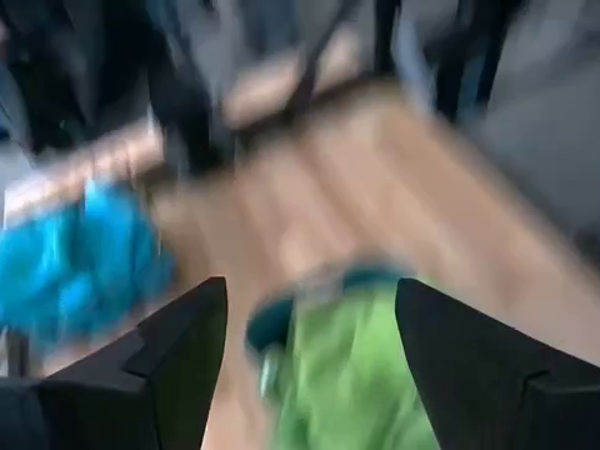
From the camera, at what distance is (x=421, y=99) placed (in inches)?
26.55

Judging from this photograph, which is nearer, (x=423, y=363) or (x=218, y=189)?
(x=423, y=363)

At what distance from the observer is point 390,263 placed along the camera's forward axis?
0.536 meters

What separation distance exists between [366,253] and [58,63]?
41.2cm

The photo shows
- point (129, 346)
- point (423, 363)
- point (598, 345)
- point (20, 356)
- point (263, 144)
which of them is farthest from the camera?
point (263, 144)

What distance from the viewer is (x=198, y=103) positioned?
0.612 m

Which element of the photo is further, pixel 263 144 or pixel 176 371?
pixel 263 144

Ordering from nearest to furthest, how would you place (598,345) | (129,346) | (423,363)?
(129,346) → (423,363) → (598,345)

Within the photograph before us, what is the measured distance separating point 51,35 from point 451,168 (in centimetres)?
51.4

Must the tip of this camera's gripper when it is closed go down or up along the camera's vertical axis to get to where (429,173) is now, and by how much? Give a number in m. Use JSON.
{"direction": "up", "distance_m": 0.095}

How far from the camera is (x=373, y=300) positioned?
17.63 inches

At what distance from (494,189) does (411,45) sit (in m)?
0.270

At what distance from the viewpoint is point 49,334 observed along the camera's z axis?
483mm

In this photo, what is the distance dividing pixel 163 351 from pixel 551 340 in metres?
0.501

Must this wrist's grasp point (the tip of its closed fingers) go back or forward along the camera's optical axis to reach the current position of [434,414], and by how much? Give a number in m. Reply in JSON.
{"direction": "back", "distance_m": 0.021}

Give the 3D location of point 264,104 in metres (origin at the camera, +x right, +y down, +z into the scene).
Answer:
(-0.063, -0.211, 0.709)

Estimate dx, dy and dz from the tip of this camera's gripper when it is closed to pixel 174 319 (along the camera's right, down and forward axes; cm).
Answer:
(-2.9, -0.2, -3.2)

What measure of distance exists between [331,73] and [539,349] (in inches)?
27.74

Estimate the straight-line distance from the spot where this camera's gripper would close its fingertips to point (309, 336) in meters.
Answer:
0.330

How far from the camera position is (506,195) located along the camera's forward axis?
1.821 feet

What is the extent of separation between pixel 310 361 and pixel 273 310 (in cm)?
7.6

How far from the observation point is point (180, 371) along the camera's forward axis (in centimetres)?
6.8

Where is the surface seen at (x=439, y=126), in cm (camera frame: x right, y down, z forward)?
(21.6, -15.3, 64.2)

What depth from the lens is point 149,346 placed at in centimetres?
6.6

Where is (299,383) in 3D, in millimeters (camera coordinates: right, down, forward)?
(-1, 156, 397)

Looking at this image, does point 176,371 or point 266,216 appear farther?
point 266,216

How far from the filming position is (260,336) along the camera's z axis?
0.438 m
